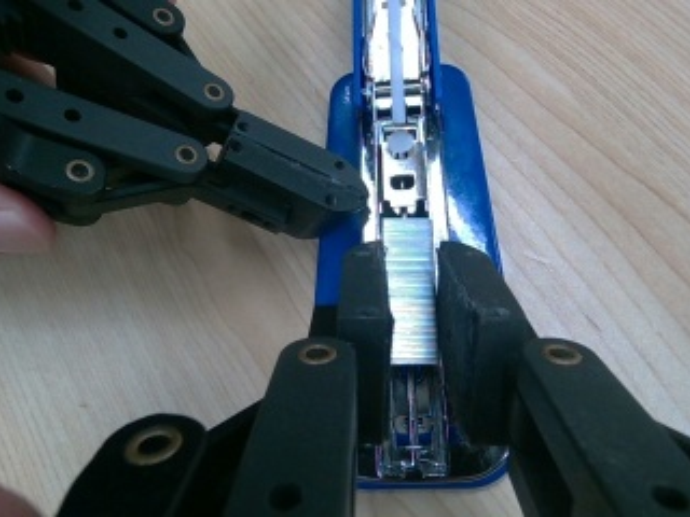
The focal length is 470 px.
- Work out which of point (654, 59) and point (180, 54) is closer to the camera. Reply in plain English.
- In this photo, of point (654, 59) and point (180, 54), the one closer to the camera is point (180, 54).
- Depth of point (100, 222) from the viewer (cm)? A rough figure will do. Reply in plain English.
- The distance between the lens and point (100, 222) is 17 cm.
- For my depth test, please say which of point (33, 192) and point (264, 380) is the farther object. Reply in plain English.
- Between point (33, 192) and point (264, 380), the one lying at greater depth is point (264, 380).
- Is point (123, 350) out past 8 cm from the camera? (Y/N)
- Y
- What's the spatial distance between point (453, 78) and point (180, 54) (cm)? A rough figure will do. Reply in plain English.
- The distance of point (453, 78) from point (180, 54) is about 9 cm.
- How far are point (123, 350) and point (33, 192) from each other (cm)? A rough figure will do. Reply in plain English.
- In the real scene, point (123, 350) and point (33, 192) are separated by 7 cm, point to point.
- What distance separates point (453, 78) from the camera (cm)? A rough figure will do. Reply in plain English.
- Point (453, 78) appears at a camera distance of 16 cm.
